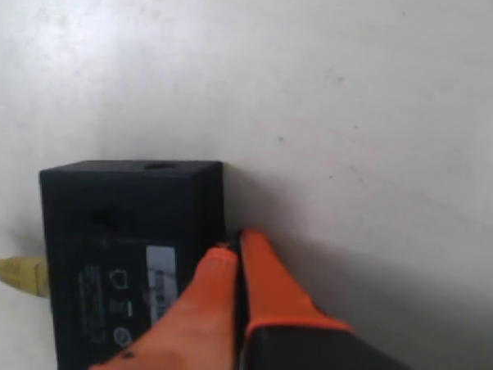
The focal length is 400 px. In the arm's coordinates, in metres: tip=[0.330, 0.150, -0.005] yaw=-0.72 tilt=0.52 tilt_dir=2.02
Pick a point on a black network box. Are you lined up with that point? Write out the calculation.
Black network box: at (131, 226)
Spot straight below the gripper: (258, 255)
Gap right in the image ≈ -0.030 m
Gap up in the image ≈ 0.013 m
Image right, in the arm's axes = (cos(yaw), sin(yaw)) = (cos(-0.72), sin(-0.72)) = (0.752, -0.659)
Image up, in the arm's axes = (-sin(yaw), cos(yaw)) = (0.659, 0.752)
Move = gap right · image right + gap up · image up = -0.030 · (0.752, -0.659) + 0.013 · (0.659, 0.752) = (-0.014, 0.030) m
Target = tip + move = (0.330, 0.150) + (-0.014, 0.030) = (0.316, 0.180) m
Length of the move = √((-0.014)² + 0.030²) = 0.033 m
Lined up (within 0.02 m)? 0.033 ≥ 0.02, so no
